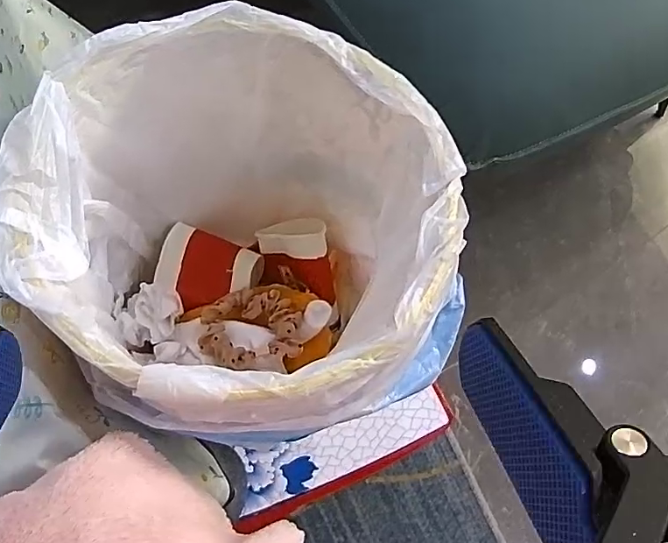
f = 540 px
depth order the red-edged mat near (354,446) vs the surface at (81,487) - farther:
the red-edged mat near (354,446)
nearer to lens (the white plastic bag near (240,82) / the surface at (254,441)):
the surface at (254,441)
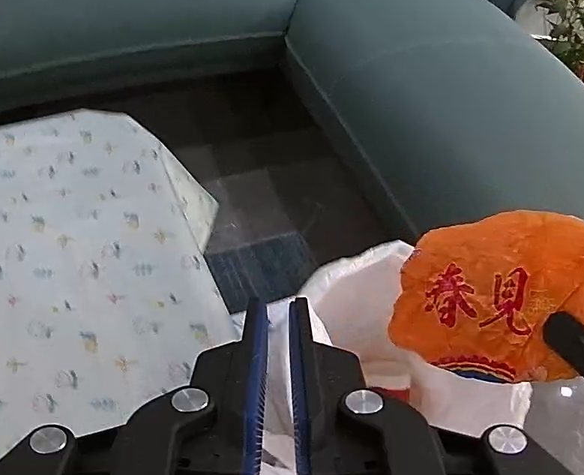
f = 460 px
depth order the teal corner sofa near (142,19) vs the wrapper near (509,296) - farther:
the teal corner sofa
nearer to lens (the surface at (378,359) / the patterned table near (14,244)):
the patterned table near (14,244)
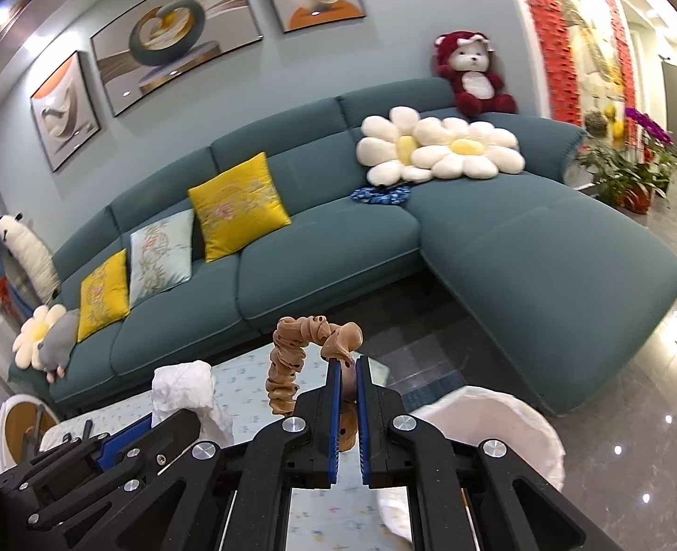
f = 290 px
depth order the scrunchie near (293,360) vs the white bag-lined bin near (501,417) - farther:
the white bag-lined bin
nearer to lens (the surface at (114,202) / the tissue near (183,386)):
the tissue near (183,386)
